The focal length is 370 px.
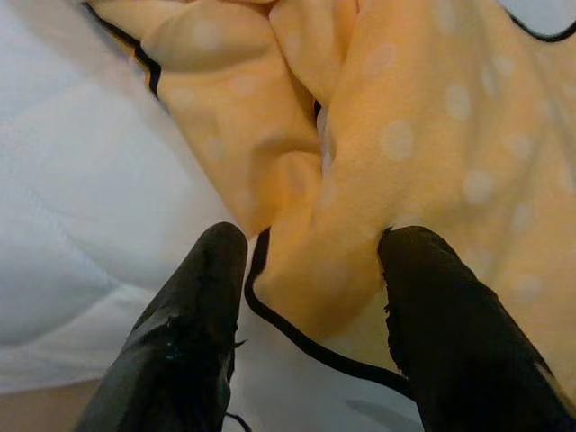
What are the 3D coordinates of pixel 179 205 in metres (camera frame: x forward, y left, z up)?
(0.179, 0.053, 0.004)

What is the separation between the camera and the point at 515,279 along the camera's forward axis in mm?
121

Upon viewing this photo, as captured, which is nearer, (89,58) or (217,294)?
(217,294)

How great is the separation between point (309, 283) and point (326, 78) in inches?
3.22

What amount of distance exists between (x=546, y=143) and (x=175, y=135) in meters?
0.157

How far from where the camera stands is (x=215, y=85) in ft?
0.554

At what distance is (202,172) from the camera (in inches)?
7.10

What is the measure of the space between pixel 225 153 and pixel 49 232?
90mm

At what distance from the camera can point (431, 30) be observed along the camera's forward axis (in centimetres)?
11.0

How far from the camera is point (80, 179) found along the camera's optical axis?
17.3cm

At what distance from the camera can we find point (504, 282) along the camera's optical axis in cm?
12.1

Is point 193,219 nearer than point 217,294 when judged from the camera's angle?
No

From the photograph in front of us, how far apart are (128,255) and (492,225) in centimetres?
15.8

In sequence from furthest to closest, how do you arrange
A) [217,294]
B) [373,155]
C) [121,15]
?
1. [121,15]
2. [373,155]
3. [217,294]

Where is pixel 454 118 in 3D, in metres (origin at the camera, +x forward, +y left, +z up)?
(0.111, -0.050, 0.029)

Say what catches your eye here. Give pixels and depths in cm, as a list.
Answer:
- yellow blanket (359, 162): 10.1 cm

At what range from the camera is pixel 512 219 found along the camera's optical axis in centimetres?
12.3

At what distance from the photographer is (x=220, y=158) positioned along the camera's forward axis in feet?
0.566
